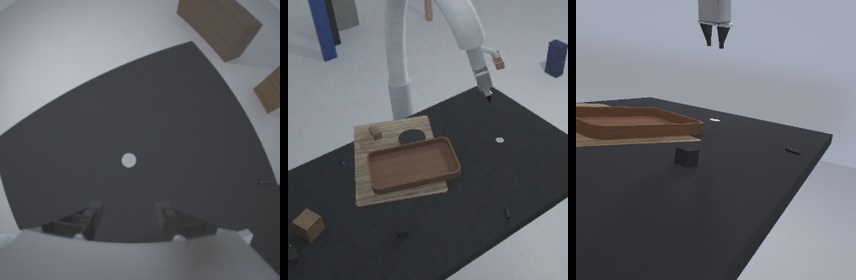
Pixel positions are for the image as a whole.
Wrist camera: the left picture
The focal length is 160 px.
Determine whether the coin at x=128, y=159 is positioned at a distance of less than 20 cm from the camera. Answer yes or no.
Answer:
no
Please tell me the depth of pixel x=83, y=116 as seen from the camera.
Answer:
31.0 cm.
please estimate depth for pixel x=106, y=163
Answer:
The depth is 29.1 cm.
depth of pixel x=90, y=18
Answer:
Roughly 152.4 cm.
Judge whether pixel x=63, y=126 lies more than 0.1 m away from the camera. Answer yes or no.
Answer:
yes
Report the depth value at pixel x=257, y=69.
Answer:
That's 139.8 cm.
